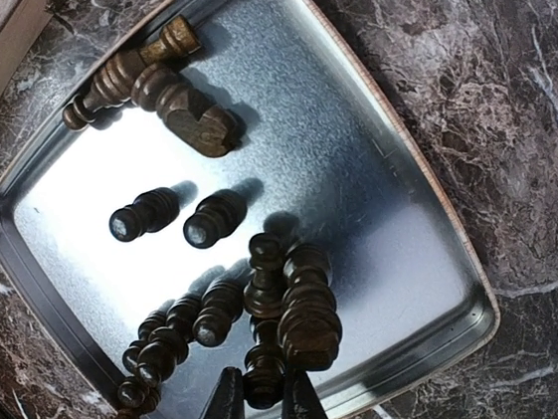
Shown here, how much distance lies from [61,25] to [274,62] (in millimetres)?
95

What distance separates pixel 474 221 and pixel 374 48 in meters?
0.073

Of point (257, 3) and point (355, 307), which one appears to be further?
point (355, 307)

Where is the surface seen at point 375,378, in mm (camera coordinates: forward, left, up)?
(129, -42, -72)

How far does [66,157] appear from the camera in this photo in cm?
12.0

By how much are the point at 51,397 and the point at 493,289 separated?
0.242 m

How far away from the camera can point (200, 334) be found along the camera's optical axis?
0.333 feet

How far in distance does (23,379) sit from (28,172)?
135 millimetres

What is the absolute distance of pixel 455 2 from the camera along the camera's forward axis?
0.099m

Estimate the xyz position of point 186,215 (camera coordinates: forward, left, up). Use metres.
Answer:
(0.122, 0.034, -0.002)

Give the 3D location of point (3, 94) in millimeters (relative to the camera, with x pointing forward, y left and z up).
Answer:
(117, 128, 54)

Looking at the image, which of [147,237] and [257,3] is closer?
[257,3]

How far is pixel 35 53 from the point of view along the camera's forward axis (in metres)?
0.112

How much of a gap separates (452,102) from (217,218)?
91 millimetres

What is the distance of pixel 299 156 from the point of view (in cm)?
11.5

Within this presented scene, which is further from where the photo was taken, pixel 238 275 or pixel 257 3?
pixel 238 275

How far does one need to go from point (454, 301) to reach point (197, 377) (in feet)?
0.376

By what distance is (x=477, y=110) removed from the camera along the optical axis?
0.352 feet

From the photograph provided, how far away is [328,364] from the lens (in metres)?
0.070

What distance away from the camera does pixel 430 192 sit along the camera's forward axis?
114 mm

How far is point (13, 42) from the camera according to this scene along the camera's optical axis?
3.93 inches
